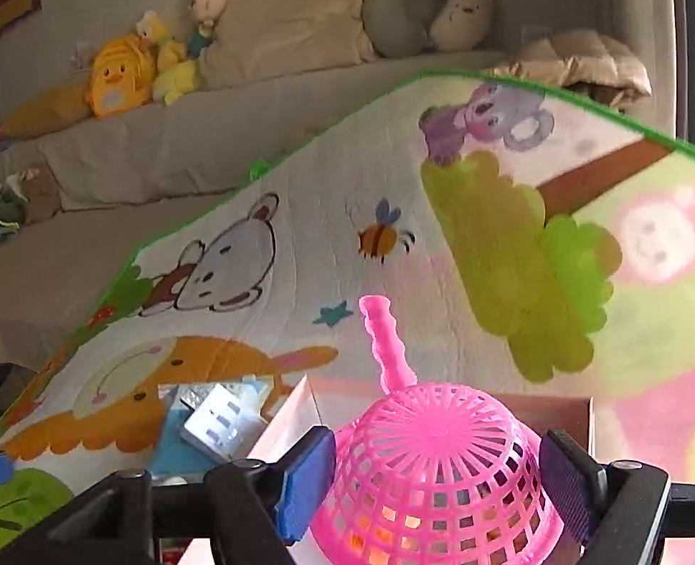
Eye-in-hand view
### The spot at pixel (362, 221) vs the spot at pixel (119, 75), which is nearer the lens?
The spot at pixel (362, 221), it seems.

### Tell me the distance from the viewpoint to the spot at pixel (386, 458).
It's roughly 5 inches from the lens.

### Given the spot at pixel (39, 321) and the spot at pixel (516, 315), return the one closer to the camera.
Looks like the spot at pixel (516, 315).

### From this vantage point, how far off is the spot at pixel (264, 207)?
31 inches.

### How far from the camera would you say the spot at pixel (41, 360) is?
About 41 inches.

